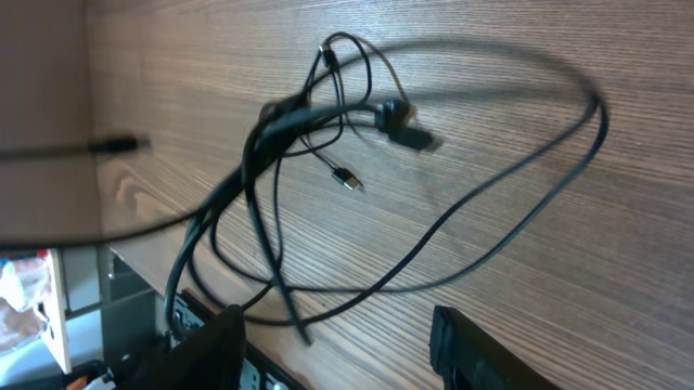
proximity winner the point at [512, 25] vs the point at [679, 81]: The point at [679, 81].
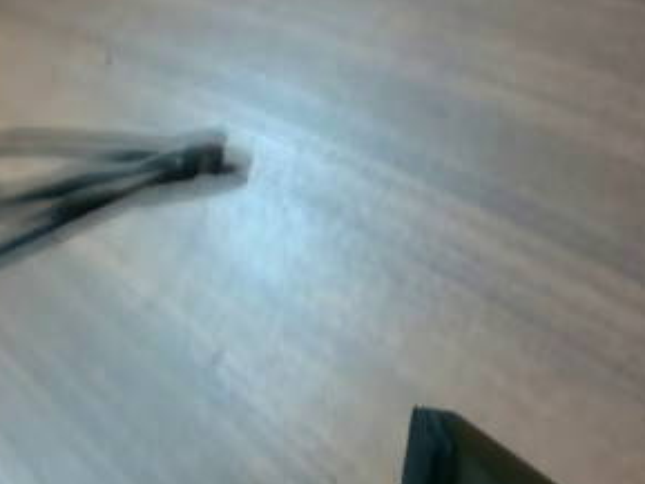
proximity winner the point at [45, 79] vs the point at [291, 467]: The point at [291, 467].
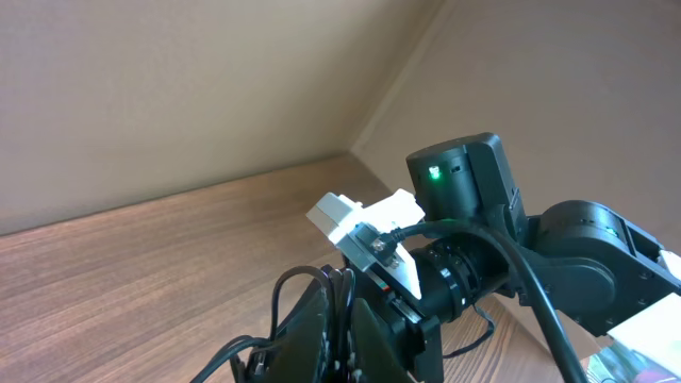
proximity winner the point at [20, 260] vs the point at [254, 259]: The point at [20, 260].
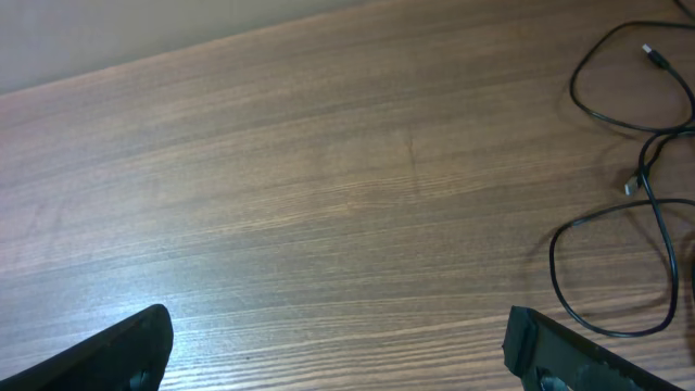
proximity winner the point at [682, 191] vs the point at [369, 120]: The point at [682, 191].
